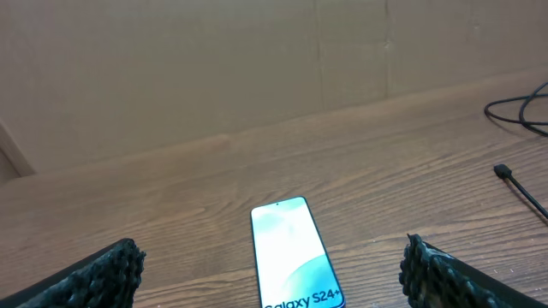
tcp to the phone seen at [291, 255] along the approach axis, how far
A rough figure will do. 6 in
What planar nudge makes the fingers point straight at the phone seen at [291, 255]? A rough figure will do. 1 in right, then 6 in down
